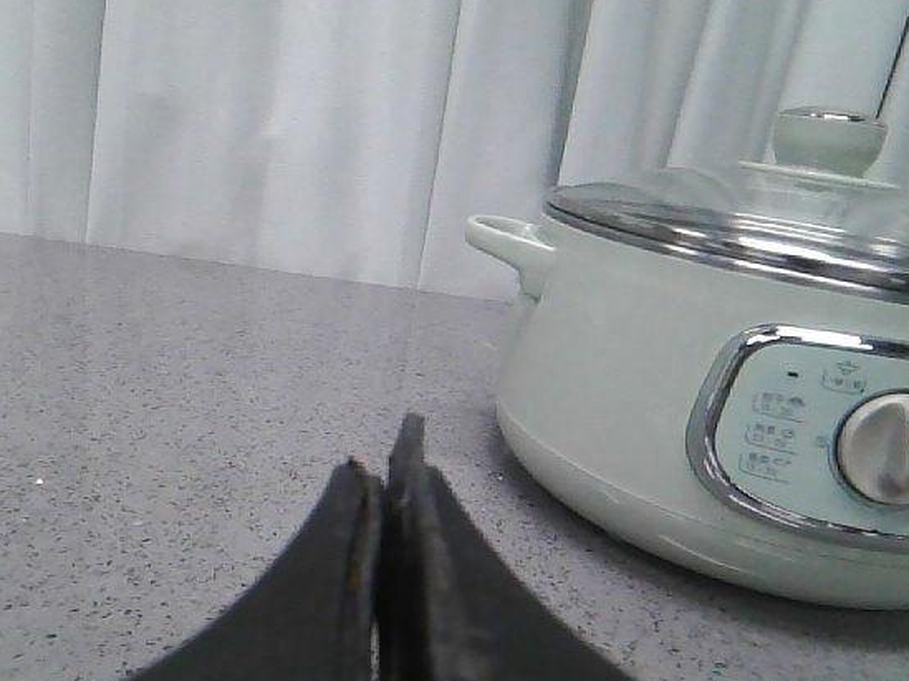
Determine whether the pale knob is narrower than 0.01 m. (yes/no) Answer: no
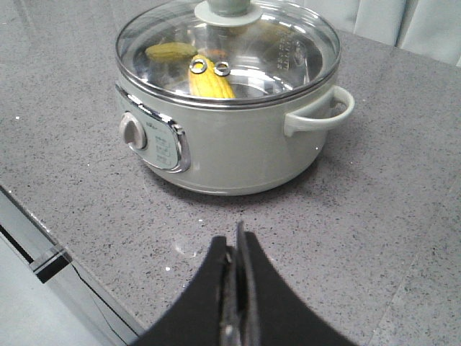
Determine whether the dial is narrower than 0.07 m. (yes/no) Answer: yes
